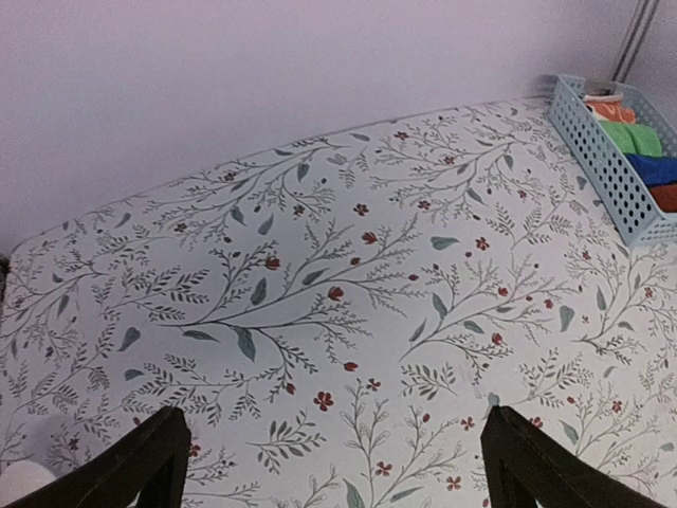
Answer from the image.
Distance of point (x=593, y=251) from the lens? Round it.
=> Looks like 0.37 m.
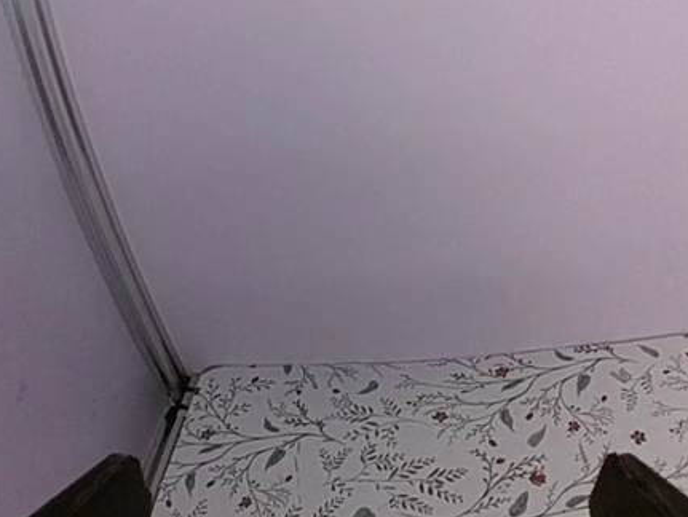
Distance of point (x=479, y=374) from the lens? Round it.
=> Looks like 0.60 m.
